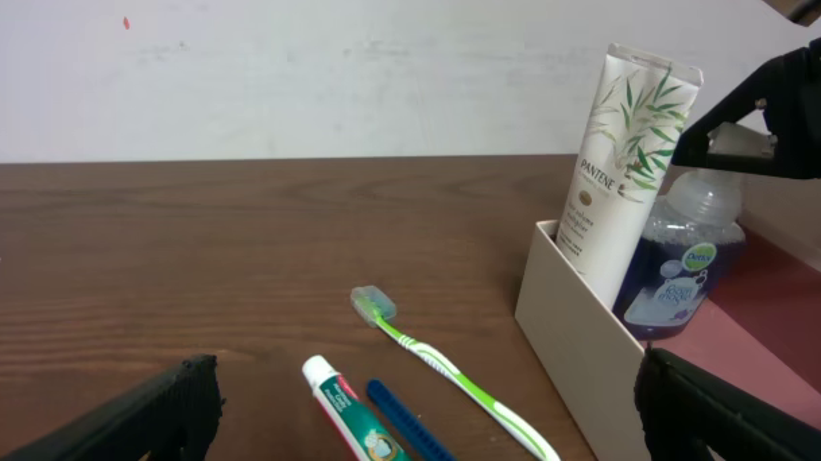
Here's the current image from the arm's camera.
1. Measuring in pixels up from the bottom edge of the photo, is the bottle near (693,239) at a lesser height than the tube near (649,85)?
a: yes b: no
a
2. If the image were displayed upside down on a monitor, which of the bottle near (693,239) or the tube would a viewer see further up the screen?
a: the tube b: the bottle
b
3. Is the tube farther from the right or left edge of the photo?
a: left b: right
a
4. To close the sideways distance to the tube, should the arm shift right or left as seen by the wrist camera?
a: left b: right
b
